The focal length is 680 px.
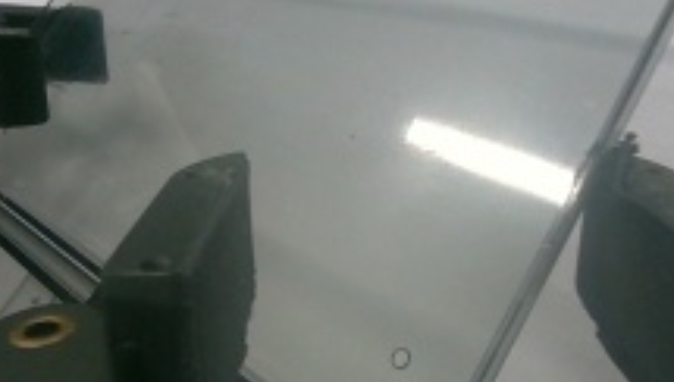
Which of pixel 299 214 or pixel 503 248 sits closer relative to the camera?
pixel 503 248

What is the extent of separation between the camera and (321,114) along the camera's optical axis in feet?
0.648

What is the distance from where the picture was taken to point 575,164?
0.481 feet

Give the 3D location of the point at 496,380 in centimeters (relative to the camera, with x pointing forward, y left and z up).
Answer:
(13.1, -3.1, -3.7)

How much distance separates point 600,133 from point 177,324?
115mm

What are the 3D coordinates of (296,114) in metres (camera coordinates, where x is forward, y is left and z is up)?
(0.203, 0.012, 0.023)

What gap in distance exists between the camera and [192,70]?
239mm

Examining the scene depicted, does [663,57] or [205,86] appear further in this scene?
[205,86]

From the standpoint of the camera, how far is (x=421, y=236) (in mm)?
158

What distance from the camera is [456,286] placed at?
0.147 m

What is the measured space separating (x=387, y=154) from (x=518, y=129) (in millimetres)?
35

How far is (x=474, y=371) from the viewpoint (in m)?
0.134

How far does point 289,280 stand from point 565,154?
0.238 feet

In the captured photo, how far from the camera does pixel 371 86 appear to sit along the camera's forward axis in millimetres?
194

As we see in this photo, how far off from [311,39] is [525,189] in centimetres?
9.6

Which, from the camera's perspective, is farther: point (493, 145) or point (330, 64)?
point (330, 64)

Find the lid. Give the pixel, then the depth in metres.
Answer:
(396, 70), 0.193 metres

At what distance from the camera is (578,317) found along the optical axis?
0.427 feet
